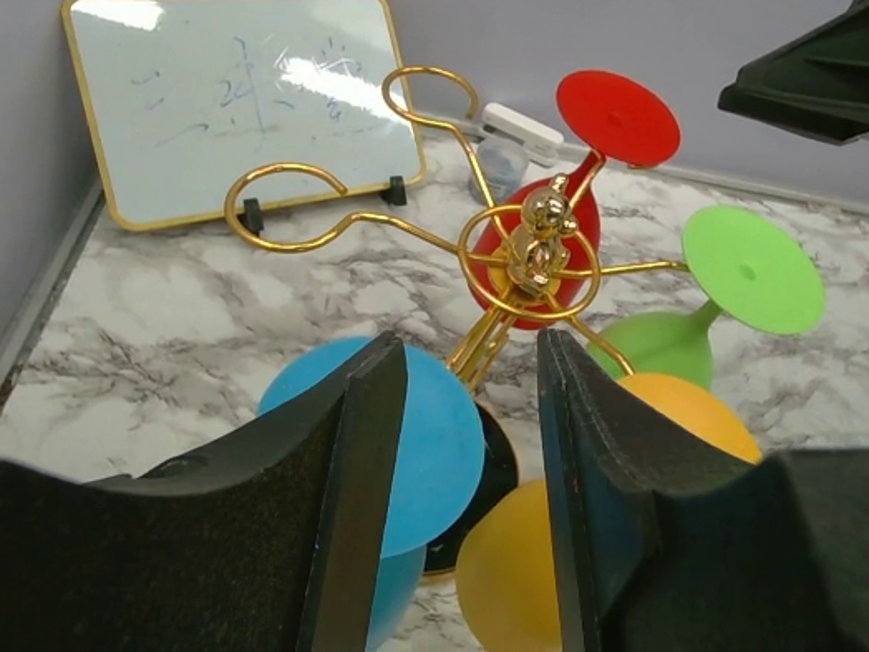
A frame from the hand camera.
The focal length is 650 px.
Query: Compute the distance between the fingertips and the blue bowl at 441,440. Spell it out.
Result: eight centimetres
